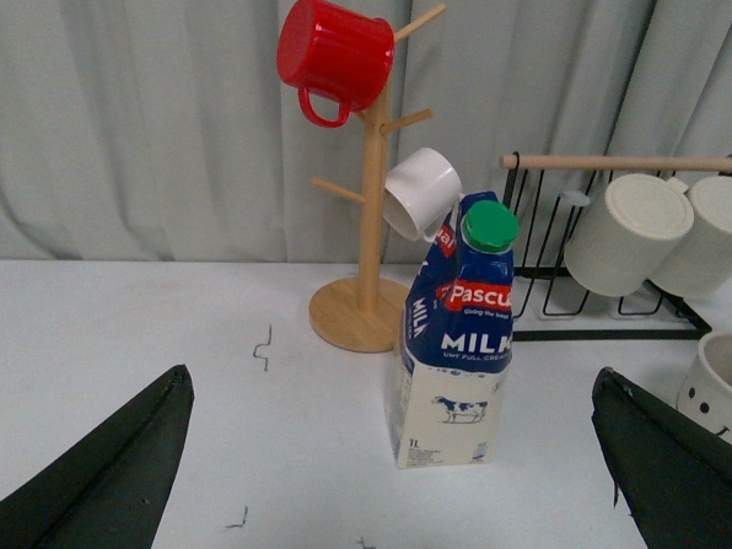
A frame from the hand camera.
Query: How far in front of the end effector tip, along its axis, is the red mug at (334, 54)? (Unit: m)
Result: I'd say 0.308 metres.
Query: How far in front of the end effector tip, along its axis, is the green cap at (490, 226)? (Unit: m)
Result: I'd say 0.178 metres.
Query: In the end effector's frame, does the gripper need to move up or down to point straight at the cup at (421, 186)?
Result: For pointing at the cup at (421, 186), the required vertical shift in the gripper's own frame is down.
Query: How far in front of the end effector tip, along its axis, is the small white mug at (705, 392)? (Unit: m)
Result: I'd say 0.184 metres.
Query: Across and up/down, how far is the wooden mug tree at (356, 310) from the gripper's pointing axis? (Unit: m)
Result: The gripper should go 0.011 metres right and 0.238 metres down.
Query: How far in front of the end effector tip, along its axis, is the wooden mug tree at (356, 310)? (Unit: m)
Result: I'd say 0.363 metres.
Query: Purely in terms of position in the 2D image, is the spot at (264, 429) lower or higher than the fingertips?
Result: In the 2D image, the spot at (264, 429) appears lower than the fingertips.
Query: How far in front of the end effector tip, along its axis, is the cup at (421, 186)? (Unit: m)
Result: I'd say 0.367 metres.
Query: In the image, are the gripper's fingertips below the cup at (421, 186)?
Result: Yes.
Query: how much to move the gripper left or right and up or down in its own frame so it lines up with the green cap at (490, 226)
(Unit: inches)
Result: The sideways and vertical offset from the gripper's axis to the green cap at (490, 226) is 3.1 inches right and 2.0 inches down.
